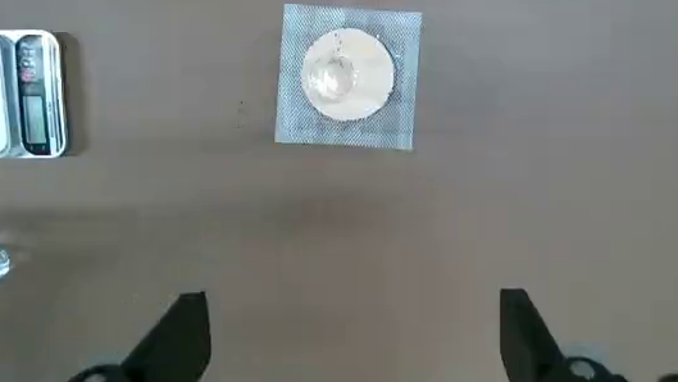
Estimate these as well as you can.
Taking the top-left corner as the origin, which would have the minimum y pixel coordinate, the gauze square or the round beige disc?
[A] the round beige disc
[B] the gauze square
Answer: A
Scanning upward from the bottom edge of the image, which of the round beige disc or the gauze square do you hit last?
[A] the round beige disc
[B] the gauze square
Answer: A
